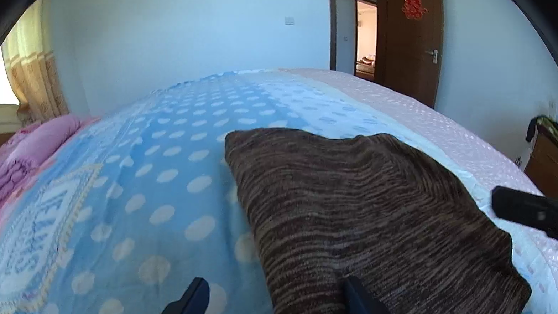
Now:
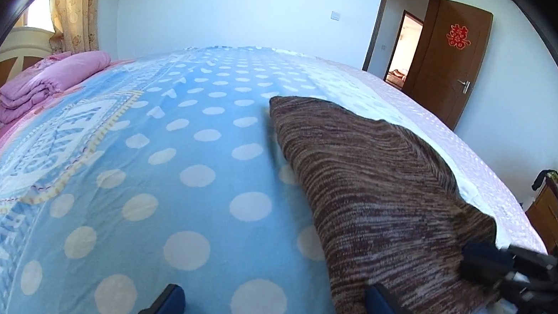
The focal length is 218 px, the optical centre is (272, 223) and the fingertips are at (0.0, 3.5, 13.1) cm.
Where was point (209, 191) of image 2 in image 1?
[167, 287]
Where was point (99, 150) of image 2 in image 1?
[70, 248]
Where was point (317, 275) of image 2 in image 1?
out of view
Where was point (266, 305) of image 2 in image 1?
out of view
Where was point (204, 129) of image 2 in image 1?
[159, 206]
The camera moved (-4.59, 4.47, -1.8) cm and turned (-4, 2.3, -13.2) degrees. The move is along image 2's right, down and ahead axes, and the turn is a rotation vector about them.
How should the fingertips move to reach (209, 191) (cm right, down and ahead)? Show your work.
Same point in image 1: (167, 287)
Lens distortion: too large to triangulate
Depth ≈ 16.6 cm
Right of the camera ≈ -5.0 cm
Down from the camera ≈ -2.6 cm
Offset = (right, down, depth) - fingertips = (-5.0, -2.6, 16.6) - (0.0, 3.5, 13.1) = (-5.0, -6.1, 3.5) cm
Between the fingers? no
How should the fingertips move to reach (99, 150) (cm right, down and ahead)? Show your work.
Same point in image 1: (70, 248)
Lens distortion: too large to triangulate
Depth ≈ 18.2 cm
Right of the camera ≈ -20.0 cm
Down from the camera ≈ -8.5 cm
Offset = (right, down, depth) - fingertips = (-20.0, -8.5, 18.2) - (0.0, 3.5, 13.1) = (-20.0, -12.0, 5.1) cm
Between the fingers? no
